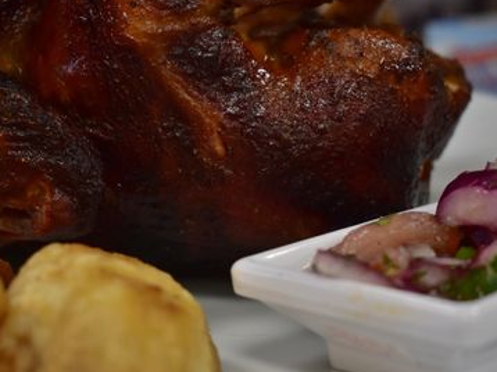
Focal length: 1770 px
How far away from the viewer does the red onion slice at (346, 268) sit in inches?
19.2 in.
